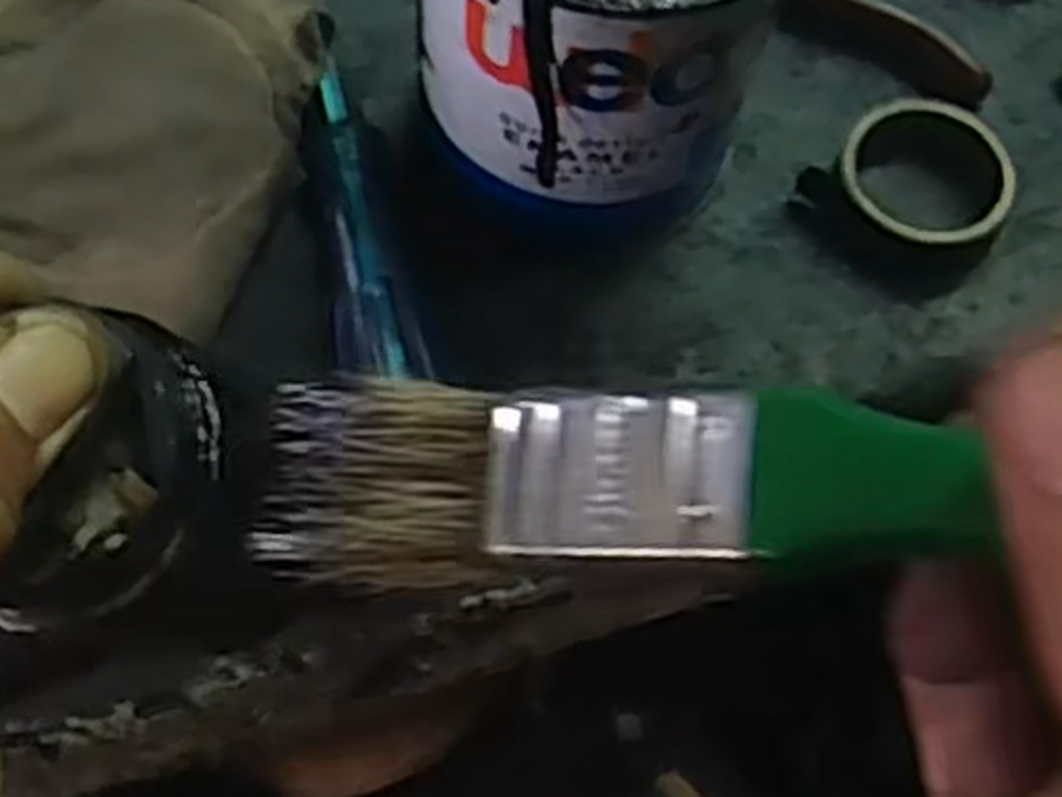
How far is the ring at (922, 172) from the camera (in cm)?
35.4
